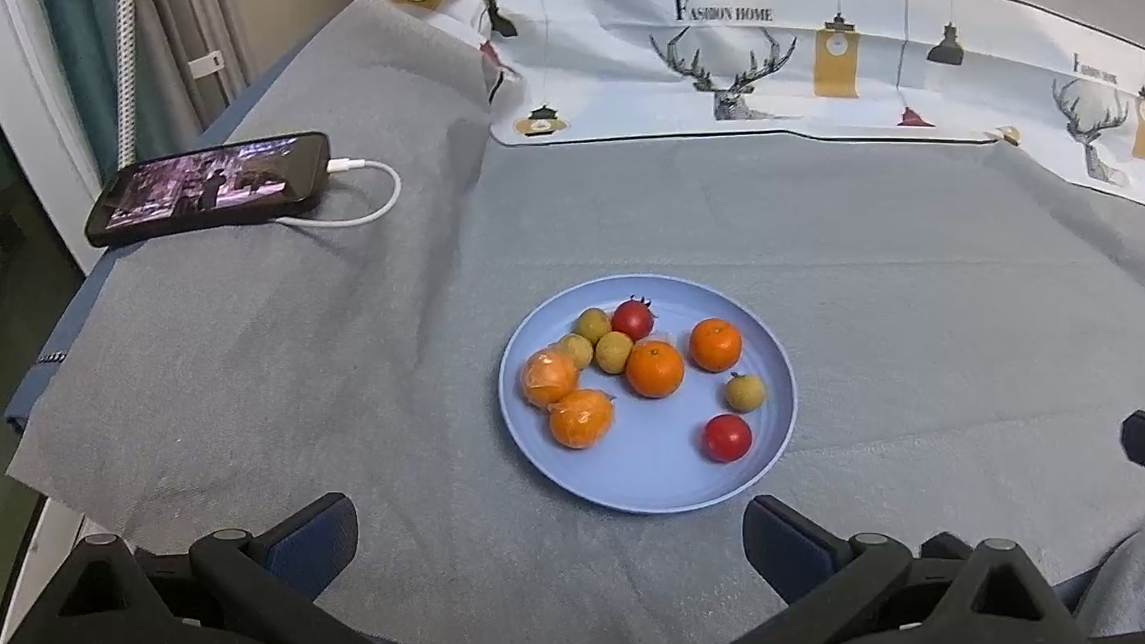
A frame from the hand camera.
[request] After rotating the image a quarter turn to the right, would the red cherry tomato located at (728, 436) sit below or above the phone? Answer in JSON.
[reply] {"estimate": "below"}
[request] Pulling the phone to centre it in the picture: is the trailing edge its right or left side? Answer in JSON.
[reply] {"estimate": "left"}
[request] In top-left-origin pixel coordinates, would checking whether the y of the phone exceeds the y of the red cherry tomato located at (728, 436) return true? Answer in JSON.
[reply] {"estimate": "no"}
